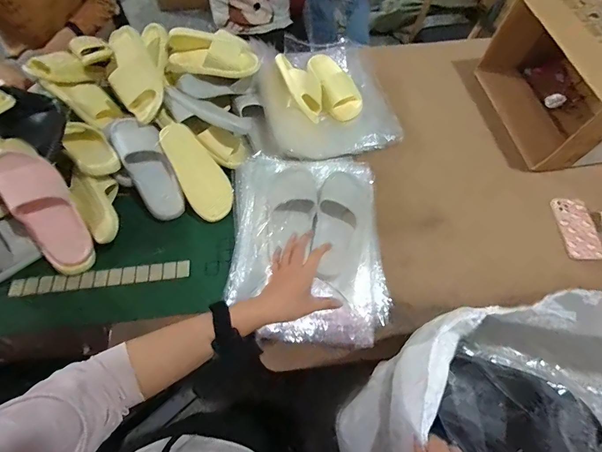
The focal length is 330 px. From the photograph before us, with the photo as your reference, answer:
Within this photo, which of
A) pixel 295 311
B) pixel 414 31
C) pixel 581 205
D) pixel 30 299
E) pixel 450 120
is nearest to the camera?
pixel 295 311

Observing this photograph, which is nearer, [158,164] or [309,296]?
[309,296]

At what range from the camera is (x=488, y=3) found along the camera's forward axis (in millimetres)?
1748

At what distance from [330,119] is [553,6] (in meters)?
0.560

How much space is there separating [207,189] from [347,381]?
64.4 centimetres

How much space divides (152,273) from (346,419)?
0.499 meters

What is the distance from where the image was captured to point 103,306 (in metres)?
0.725

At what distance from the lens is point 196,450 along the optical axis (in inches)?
16.47

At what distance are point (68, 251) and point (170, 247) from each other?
0.237m

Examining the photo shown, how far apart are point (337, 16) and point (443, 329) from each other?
5.897 ft

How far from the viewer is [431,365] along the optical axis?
13.36 inches

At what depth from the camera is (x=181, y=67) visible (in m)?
0.842

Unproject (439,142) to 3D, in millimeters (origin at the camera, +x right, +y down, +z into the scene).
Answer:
(430, -258, 1032)

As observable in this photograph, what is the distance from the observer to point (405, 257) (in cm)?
75.2

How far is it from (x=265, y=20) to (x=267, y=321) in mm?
1451

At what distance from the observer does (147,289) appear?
73.2cm

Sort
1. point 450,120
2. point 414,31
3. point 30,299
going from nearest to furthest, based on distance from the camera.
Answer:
point 30,299, point 450,120, point 414,31

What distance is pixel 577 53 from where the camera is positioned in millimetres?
710

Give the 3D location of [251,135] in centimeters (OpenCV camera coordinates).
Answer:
(-13.0, -23.9, 87.6)

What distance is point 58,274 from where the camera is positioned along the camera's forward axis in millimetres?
729

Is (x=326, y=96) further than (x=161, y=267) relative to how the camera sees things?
Yes

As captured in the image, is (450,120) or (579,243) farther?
(450,120)

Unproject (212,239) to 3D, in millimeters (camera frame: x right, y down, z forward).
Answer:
(-208, 30, 780)
